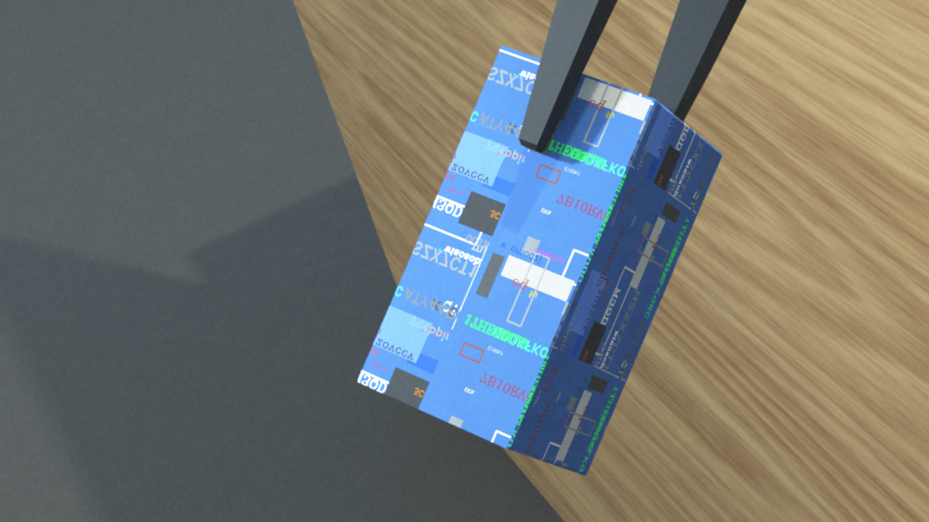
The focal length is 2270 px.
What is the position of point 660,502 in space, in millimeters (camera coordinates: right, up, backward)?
(167, -205, -1926)

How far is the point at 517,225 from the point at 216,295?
225.1cm

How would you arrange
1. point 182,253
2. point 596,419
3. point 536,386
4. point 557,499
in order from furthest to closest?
point 182,253
point 557,499
point 596,419
point 536,386

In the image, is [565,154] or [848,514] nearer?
[565,154]

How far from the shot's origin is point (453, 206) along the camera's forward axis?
0.759m

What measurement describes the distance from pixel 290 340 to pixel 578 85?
2.094m

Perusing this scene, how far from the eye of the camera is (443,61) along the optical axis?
1951 mm

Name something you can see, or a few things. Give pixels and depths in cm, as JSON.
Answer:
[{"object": "box", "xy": [542, 266], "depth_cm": 74.1}]

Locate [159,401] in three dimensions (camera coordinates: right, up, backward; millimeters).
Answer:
(-375, -173, -2790)

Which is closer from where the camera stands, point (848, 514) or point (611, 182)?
point (611, 182)

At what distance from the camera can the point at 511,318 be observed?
0.742 m

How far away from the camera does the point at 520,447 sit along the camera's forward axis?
739mm

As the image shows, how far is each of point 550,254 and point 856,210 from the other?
513 mm

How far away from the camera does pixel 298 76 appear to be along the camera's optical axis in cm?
347.1

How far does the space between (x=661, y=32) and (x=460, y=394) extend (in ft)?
2.234

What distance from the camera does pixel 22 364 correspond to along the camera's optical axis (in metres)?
2.966

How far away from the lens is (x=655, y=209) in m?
0.766

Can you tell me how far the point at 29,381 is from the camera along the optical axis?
2.923m
